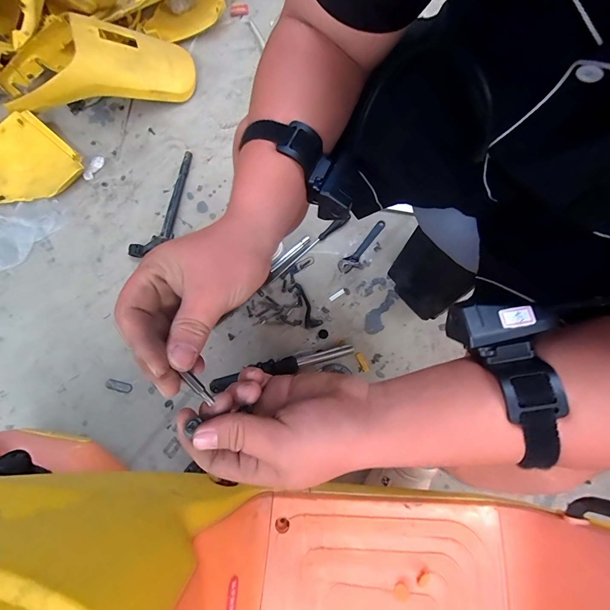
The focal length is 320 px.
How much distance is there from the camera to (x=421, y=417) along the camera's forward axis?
21.8cm

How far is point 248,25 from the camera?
119.3cm

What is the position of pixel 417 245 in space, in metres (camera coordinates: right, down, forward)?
(0.244, -0.128, 0.698)

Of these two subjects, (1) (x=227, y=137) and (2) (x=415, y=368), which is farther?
(1) (x=227, y=137)

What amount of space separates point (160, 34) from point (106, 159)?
550 millimetres

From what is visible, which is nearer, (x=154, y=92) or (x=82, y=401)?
(x=82, y=401)

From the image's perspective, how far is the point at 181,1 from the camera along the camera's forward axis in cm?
118.1

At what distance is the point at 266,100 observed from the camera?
314 millimetres

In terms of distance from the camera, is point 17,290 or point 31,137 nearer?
point 17,290

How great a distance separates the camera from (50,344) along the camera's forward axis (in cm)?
85.8

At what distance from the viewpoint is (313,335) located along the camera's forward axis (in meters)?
0.841

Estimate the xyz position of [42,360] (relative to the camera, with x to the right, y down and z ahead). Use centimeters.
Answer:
(-69.1, 14.6, 84.5)

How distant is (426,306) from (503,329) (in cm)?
54.5

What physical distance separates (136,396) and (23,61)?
1146 mm

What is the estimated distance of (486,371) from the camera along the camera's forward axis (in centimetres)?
23.1

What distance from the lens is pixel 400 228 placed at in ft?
3.039

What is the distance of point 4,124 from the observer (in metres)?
0.996

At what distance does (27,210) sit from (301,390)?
1155 millimetres

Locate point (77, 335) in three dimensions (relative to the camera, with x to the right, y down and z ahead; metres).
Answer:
(-0.606, 0.082, 0.854)

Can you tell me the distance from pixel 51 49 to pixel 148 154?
0.489 m

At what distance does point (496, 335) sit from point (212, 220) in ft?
2.885

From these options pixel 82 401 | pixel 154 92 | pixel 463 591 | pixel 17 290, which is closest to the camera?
pixel 463 591

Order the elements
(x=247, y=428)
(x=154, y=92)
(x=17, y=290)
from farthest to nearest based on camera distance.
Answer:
(x=154, y=92) → (x=17, y=290) → (x=247, y=428)
